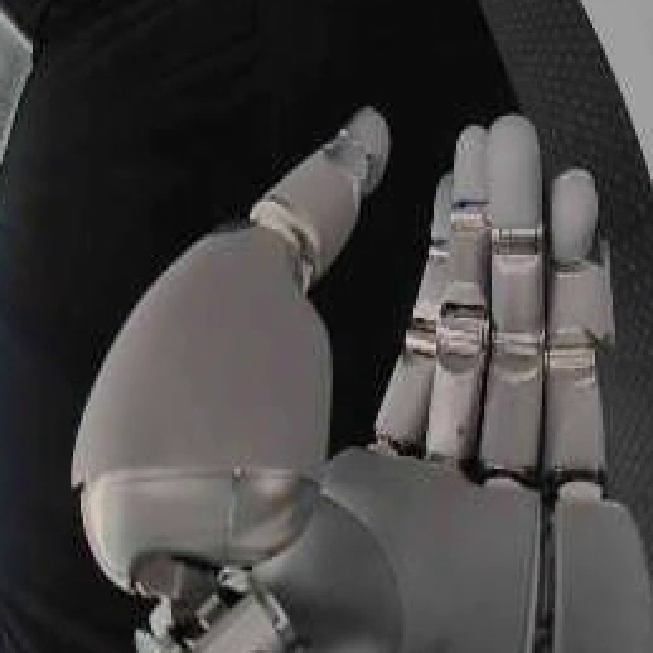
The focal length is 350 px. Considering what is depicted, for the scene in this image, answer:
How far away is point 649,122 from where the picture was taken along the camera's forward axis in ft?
0.38

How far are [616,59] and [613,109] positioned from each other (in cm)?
2.9

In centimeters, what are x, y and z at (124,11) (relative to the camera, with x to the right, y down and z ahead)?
(-90.0, -102.2, 107.1)

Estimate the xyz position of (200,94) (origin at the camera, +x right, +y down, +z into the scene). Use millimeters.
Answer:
(-403, -557, 924)

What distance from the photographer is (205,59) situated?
944mm

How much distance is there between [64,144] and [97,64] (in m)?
0.30

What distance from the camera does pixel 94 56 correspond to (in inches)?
41.62

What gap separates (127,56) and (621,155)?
147.1 cm

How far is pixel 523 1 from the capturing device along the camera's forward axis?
8.44 inches

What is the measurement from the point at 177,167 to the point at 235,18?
0.48 m

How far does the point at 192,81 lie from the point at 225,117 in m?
0.20

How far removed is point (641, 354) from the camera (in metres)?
0.17

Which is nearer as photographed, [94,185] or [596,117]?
[596,117]

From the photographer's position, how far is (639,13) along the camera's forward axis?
9.6 centimetres

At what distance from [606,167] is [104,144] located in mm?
1295

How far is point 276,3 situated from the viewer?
92.9cm

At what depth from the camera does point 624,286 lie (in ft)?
0.59

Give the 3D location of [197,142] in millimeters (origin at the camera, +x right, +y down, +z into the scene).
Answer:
(-380, -412, 897)

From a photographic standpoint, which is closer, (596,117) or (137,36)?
(596,117)

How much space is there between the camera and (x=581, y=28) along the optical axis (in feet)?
0.50
